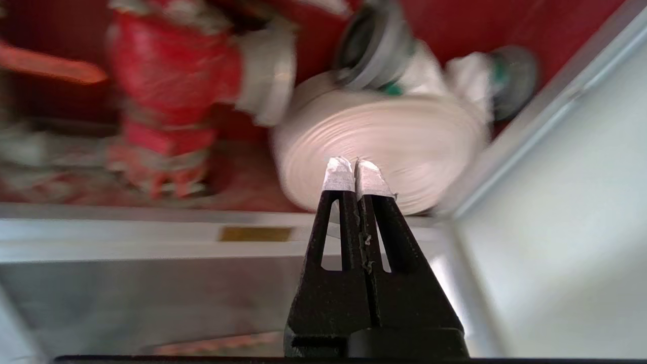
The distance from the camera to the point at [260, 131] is 512 millimetres.
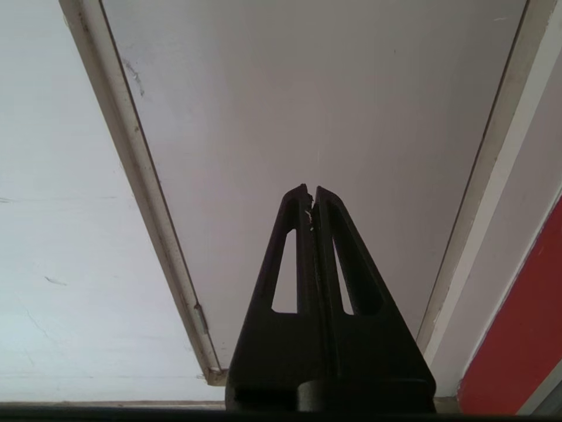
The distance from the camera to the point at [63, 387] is 1046 millimetres.
